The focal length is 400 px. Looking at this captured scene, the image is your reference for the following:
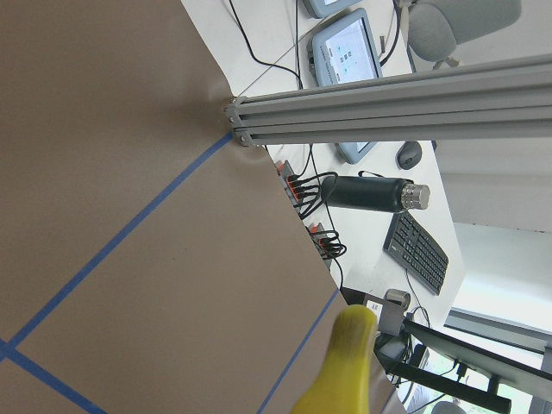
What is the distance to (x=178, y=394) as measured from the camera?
548mm

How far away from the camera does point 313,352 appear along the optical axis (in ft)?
2.493

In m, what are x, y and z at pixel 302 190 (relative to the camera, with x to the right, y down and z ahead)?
(0.051, -0.036, 0.781)

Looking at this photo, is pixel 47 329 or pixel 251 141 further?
pixel 251 141

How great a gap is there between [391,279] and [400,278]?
0.062 m

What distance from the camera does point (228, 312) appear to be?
599mm

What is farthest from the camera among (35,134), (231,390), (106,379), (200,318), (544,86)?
(231,390)

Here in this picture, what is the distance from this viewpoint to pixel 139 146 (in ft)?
1.553

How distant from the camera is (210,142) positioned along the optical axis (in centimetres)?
54.5

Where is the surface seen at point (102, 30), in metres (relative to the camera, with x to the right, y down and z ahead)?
(-0.187, -0.192, 0.431)

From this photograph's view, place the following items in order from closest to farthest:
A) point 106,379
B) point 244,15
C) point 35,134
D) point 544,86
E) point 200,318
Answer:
point 544,86 → point 35,134 → point 106,379 → point 200,318 → point 244,15

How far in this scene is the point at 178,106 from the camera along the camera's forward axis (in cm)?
50.4

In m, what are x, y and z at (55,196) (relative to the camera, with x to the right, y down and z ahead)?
(-0.228, -0.013, 0.413)

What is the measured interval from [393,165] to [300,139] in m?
0.689

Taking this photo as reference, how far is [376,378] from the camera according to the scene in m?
0.950

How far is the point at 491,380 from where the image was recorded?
3.266 ft

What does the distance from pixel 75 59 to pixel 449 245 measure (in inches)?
55.95

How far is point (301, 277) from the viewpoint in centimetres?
71.3

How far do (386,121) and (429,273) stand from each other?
3.498 ft

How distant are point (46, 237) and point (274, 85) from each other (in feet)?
1.655

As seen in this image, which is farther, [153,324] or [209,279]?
[209,279]

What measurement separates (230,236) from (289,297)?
17.9cm

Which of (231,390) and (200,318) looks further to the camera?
(231,390)
